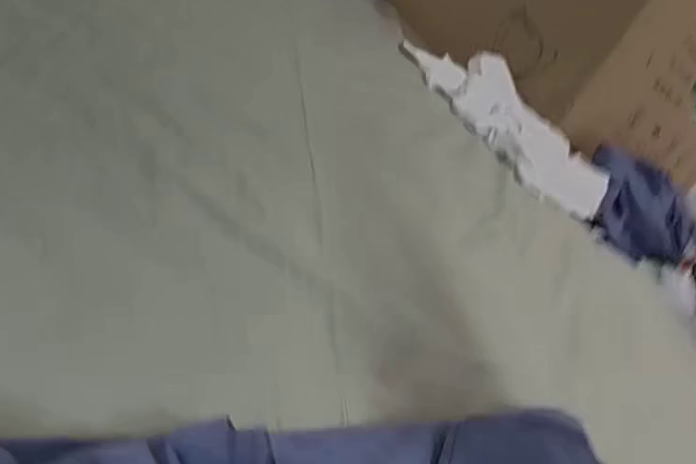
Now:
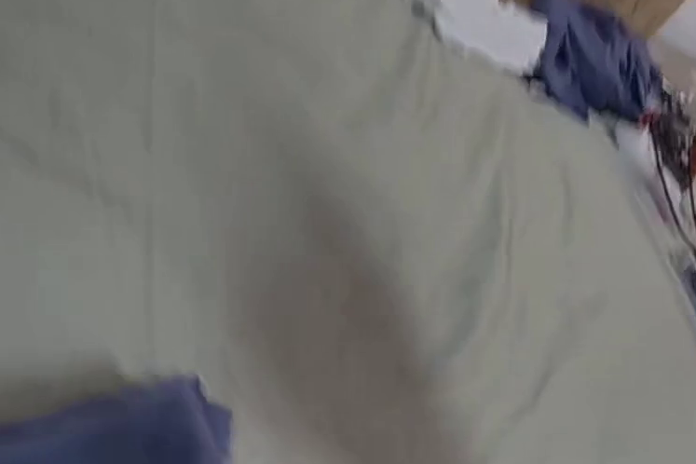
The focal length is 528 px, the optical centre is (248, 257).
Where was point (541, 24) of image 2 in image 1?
[603, 176]
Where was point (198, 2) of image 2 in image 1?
[338, 125]
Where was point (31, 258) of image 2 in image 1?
[234, 307]
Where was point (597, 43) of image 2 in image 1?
[647, 195]
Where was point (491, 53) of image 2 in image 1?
[561, 199]
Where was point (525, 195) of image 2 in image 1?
[595, 319]
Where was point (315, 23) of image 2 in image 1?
[427, 158]
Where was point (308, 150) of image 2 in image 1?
[436, 260]
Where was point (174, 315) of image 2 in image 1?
[352, 374]
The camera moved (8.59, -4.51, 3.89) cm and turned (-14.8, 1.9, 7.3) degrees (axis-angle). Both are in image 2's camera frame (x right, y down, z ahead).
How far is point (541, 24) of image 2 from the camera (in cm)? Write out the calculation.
In image 1: (603, 176)
Lens distortion: too large to triangulate
Depth by eye ≈ 54.1 cm
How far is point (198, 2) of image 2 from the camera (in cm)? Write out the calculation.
In image 1: (338, 125)
Lens distortion: too large to triangulate
Depth by eye ≈ 39.5 cm
